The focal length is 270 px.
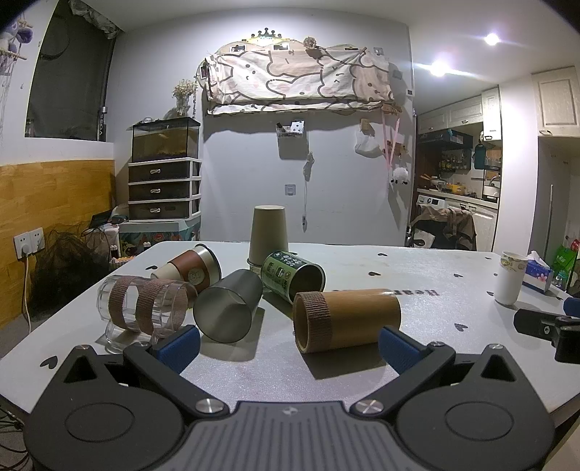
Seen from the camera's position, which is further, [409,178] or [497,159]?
[497,159]

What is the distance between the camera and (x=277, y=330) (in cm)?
35.2

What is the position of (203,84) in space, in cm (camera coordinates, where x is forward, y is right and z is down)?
(109.3, -43.0, -91.0)

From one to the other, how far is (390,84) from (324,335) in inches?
54.83

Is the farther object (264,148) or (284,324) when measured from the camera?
(264,148)

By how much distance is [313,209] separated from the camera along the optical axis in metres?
1.344

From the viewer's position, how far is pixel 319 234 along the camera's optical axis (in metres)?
1.381

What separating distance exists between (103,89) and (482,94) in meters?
2.888

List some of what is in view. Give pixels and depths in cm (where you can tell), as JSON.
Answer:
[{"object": "brown bamboo cup", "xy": [347, 319], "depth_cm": 28.6}, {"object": "clear glass", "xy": [144, 308]}, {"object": "green printed cup", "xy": [293, 275], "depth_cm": 38.7}, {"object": "brown-sleeved cup", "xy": [191, 270], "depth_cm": 40.7}, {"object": "white table", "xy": [416, 286], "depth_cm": 51.0}, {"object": "grey metal cup", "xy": [228, 311], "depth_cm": 30.8}]

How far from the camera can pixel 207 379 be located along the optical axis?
254mm

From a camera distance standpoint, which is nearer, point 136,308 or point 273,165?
point 136,308

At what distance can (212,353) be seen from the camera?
298 mm

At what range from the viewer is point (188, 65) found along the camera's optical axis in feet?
3.510

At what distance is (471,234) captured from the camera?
1304 mm

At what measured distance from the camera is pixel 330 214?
1350 millimetres

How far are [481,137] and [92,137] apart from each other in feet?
9.552

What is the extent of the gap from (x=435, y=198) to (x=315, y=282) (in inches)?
115.37

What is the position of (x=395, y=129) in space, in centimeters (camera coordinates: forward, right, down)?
(118.4, 54.2, -69.4)
